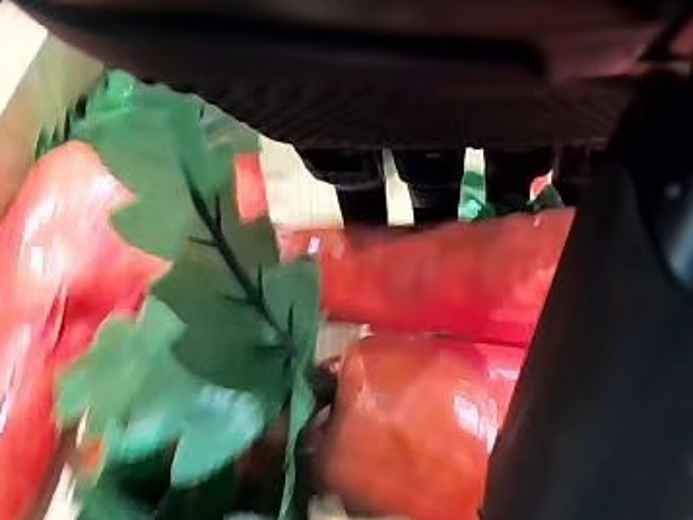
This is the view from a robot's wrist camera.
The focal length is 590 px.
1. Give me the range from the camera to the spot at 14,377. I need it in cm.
About 14.5 cm.
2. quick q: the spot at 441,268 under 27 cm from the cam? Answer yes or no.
Yes.
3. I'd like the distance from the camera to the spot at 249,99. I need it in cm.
About 7.2 cm.
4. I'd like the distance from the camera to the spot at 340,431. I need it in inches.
About 5.0 in.
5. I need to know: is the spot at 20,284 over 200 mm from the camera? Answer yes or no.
No.
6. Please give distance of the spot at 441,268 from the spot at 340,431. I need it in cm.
About 4.4 cm.
